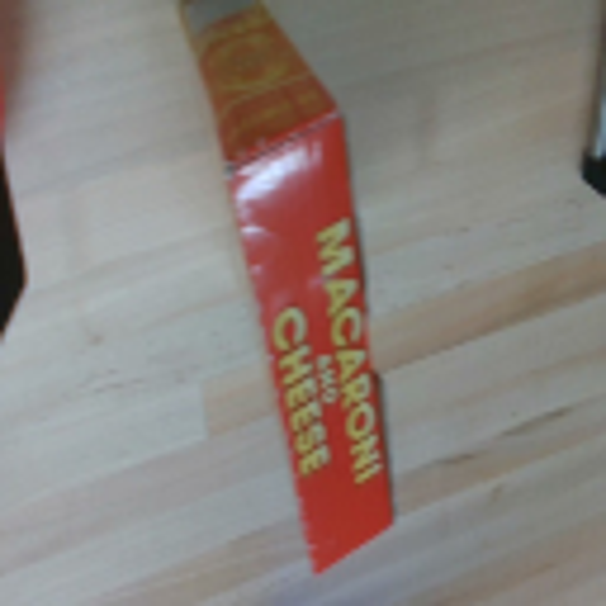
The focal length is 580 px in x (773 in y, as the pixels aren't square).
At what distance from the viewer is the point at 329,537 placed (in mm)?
225

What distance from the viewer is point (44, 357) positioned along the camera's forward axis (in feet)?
1.13

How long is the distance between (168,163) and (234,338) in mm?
95

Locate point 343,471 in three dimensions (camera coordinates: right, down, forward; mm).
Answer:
(15, 47, 216)

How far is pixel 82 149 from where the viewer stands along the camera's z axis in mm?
310

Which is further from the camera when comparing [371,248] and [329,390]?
[371,248]

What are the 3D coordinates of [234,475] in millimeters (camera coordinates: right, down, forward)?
(-49, 92, 411)

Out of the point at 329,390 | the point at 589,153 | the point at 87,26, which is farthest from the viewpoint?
the point at 589,153

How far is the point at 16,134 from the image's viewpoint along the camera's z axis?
0.981ft

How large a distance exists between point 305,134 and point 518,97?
24.8 cm

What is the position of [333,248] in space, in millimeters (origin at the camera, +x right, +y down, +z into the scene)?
(9, -13, 184)

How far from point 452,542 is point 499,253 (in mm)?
199

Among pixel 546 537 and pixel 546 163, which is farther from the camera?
pixel 546 537

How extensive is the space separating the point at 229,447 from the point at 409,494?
0.15m

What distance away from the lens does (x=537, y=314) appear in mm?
437

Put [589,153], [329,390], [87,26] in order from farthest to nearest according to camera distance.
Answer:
[589,153] > [87,26] > [329,390]

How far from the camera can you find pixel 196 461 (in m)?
0.40

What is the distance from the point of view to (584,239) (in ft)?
1.39

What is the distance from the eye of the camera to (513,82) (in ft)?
1.20

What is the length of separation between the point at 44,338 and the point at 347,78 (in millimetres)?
207

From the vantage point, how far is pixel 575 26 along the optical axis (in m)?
0.36

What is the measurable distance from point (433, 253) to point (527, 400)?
140 mm

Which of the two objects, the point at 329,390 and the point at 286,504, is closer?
the point at 329,390
